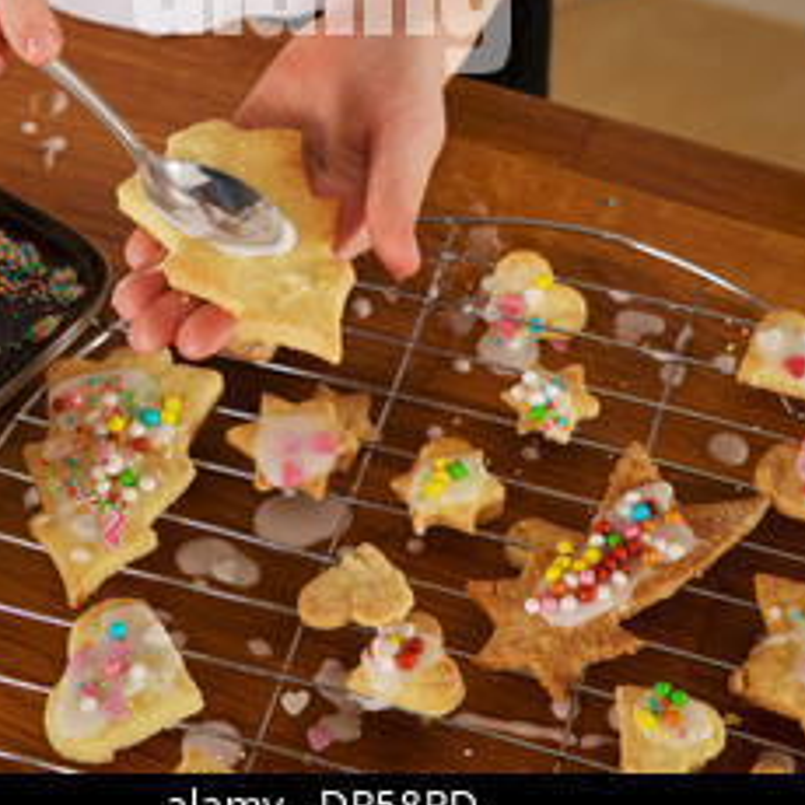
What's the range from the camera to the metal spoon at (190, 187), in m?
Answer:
0.955 meters
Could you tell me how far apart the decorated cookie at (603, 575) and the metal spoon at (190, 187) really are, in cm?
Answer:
19.3 centimeters
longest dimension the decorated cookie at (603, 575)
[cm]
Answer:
10.8 centimeters
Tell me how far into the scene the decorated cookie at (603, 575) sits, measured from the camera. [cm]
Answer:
90.2 centimeters
